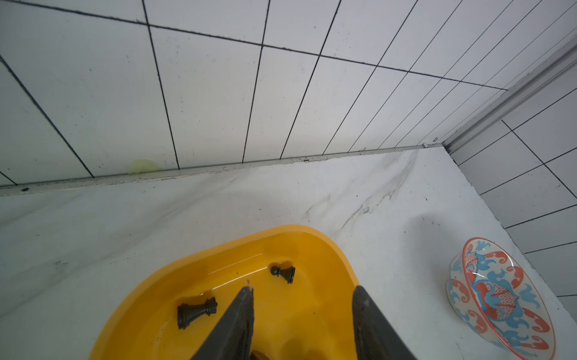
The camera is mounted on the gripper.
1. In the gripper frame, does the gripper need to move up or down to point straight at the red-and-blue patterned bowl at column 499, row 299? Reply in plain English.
In the end effector's frame, pointing straight at the red-and-blue patterned bowl at column 499, row 299 requires the gripper to move down.
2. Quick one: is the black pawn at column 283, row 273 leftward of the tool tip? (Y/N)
Y.
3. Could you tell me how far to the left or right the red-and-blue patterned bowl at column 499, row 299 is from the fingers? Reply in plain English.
Relative to the jaws, the side-to-side position of the red-and-blue patterned bowl at column 499, row 299 is 261 mm to the right.
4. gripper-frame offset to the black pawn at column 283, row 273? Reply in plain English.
In gripper coordinates, the offset from the fingertips to the black pawn at column 283, row 273 is 15 mm to the left, 77 mm down and 76 mm forward.
